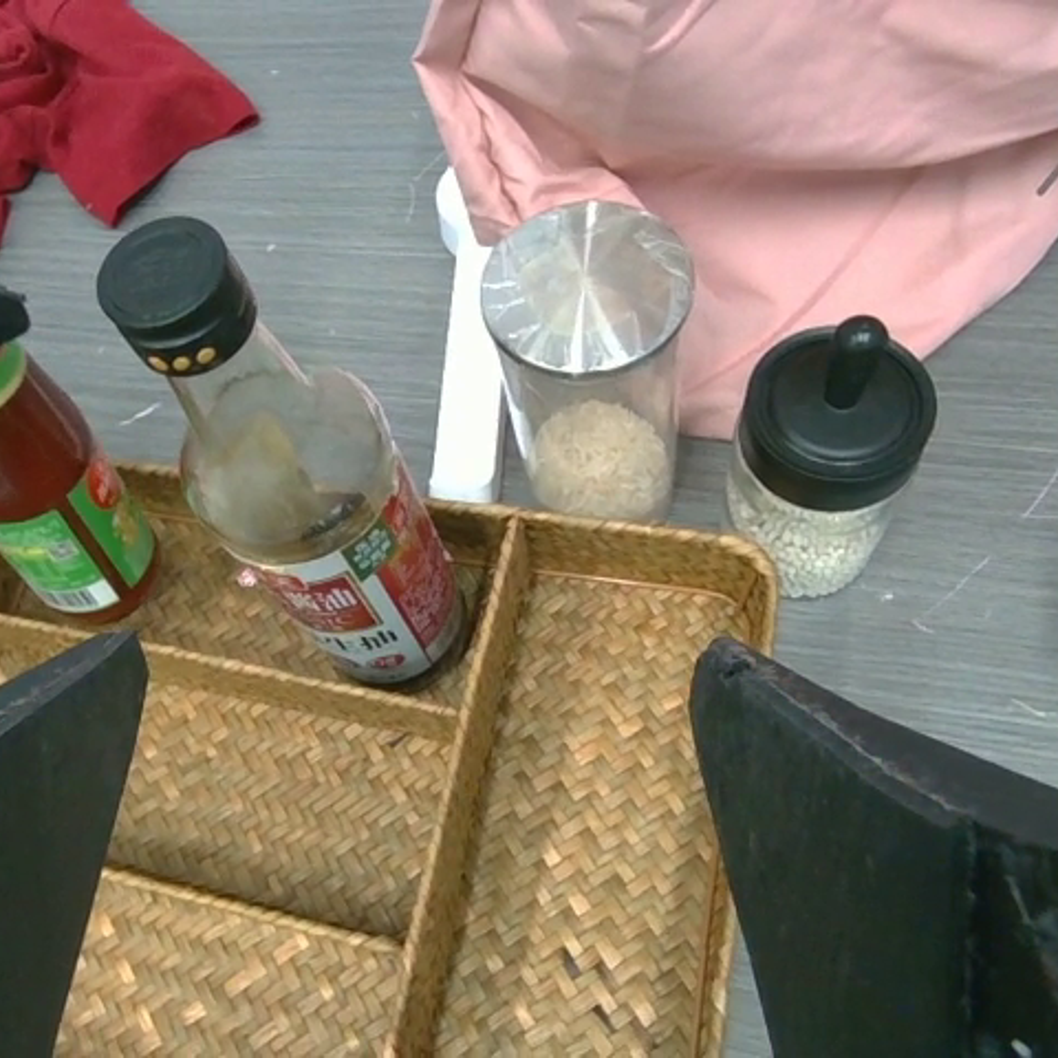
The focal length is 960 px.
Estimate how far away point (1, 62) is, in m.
0.607
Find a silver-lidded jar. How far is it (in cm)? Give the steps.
Position in the image: (591, 287)
Edge pixels: (499, 348), (674, 367)
Size in pixels = sqrt((674 - 499)**2 + (367 - 348)**2) = 176 px
Real size ~ 5.7 cm
Depth = focal length * real size / size in pixels = 960 * 5.7 / 176 = 31.1 cm
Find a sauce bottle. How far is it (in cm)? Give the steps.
Position in the image: (292, 468)
Edge pixels: (202, 522), (358, 382)
Size in pixels = sqrt((358 - 202)**2 + (522 - 382)**2) = 210 px
Real size ~ 6.1 cm
Depth = focal length * real size / size in pixels = 960 * 6.1 / 210 = 27.9 cm
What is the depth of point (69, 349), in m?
0.544
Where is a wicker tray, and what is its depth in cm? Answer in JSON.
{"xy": [338, 799], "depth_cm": 40.7}
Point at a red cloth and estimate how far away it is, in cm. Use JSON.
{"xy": [71, 93], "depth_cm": 61.0}
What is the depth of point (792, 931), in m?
0.109
